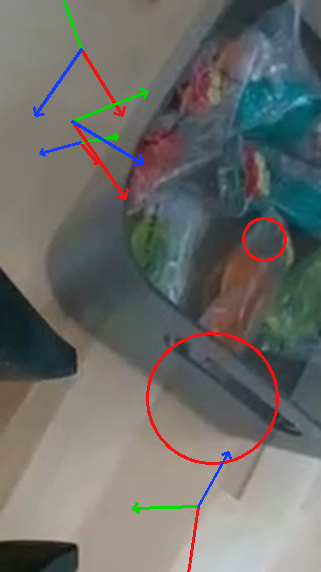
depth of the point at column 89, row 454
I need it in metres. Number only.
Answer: 0.251
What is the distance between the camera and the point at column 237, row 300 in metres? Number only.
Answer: 0.274
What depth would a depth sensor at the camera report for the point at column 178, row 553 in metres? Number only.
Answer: 0.262
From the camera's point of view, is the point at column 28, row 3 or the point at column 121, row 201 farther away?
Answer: point at column 28, row 3
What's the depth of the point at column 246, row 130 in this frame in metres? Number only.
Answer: 0.285
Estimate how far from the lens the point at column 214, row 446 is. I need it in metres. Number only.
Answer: 0.278
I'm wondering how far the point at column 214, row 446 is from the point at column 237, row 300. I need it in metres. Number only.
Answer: 0.060
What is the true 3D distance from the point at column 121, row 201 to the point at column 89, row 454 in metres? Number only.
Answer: 0.107
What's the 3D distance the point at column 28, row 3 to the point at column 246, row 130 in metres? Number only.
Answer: 0.092
